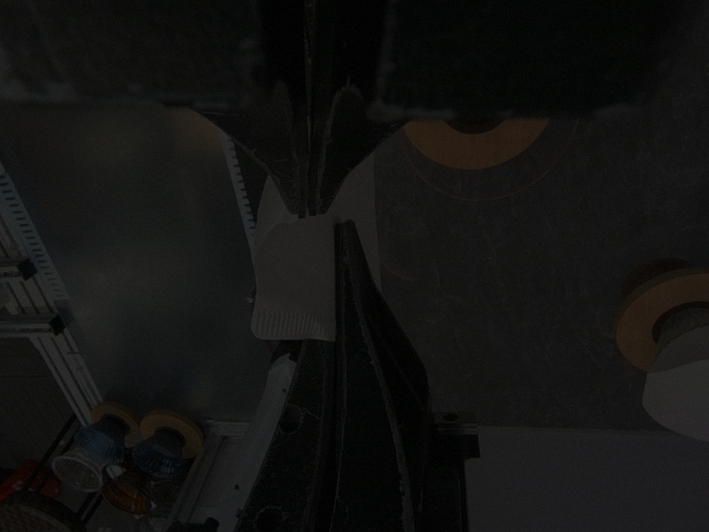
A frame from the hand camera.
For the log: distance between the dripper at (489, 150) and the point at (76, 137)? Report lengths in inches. 20.4 inches
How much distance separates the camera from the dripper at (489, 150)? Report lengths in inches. 16.1 inches
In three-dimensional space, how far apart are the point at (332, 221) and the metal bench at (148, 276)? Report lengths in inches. 23.5 inches
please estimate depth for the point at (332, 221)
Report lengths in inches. 7.4 inches
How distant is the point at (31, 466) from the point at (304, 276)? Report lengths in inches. 123.5 inches
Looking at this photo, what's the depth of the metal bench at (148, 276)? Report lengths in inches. 27.5 inches
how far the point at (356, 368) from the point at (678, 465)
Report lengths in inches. 31.5 inches
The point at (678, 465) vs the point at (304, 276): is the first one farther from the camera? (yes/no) yes
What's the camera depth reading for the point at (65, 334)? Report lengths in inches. 31.0 inches
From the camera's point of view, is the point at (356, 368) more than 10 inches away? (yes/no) no
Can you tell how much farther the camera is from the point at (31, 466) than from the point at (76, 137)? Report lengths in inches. 74.4 inches
